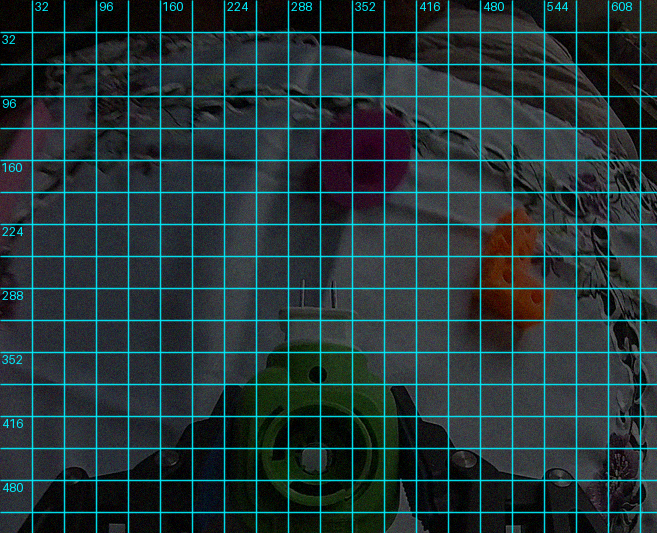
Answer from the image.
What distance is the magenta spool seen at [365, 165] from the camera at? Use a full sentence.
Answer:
The range from the camera to the magenta spool seen at [365, 165] is 17.8 centimetres.
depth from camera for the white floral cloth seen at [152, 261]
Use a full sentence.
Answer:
The range from the camera to the white floral cloth seen at [152, 261] is 15.5 centimetres.
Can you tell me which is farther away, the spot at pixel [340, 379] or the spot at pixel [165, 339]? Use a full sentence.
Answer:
Seen from the camera, of the spot at pixel [340, 379] and the spot at pixel [165, 339] the further one is the spot at pixel [165, 339].
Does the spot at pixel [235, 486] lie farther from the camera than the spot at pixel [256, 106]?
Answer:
no
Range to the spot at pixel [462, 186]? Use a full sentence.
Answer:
In camera coordinates, the spot at pixel [462, 186] has a depth of 20.9 centimetres.
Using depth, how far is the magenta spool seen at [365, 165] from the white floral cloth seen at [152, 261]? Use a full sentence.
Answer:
Measured in 3D, the distance from the magenta spool seen at [365, 165] to the white floral cloth seen at [152, 261] is 12.2 centimetres.
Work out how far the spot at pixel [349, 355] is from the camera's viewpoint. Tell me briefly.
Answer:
The spot at pixel [349, 355] sits 9.6 centimetres from the camera.
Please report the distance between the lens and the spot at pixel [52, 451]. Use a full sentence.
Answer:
The distance between the lens and the spot at pixel [52, 451] is 9.9 centimetres.
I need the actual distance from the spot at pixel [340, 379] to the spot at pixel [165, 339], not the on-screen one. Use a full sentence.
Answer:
The 3D distance between the spot at pixel [340, 379] and the spot at pixel [165, 339] comes to 9.0 centimetres.
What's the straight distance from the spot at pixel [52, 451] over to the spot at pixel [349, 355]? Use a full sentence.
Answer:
The direct distance between the spot at pixel [52, 451] and the spot at pixel [349, 355] works out to 14.6 centimetres.
